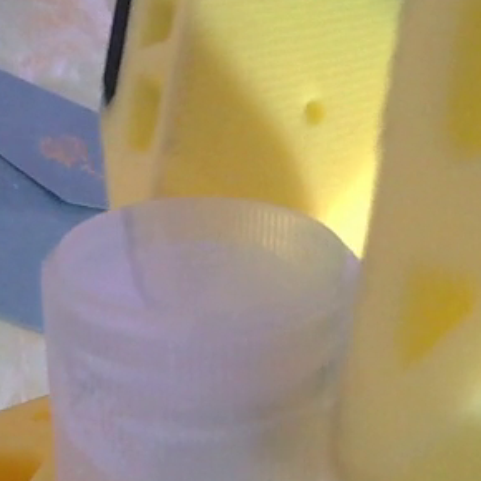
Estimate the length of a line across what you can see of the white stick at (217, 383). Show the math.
True size ≈ 2.0 cm
Edge pixels: (50, 383), (335, 383)
Size in the image = 335 - 50 = 285 px
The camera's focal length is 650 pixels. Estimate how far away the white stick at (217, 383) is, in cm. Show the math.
Distance = focal length * true size / size in the image = 650 * 2.0 / 285 = 4.6 cm
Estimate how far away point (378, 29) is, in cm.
8.5
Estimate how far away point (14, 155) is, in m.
0.27
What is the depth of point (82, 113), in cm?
29.7
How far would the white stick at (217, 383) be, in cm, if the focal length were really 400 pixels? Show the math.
Distance = focal length * true size / size in the image = 400 * 2.0 / 285 = 2.8 cm
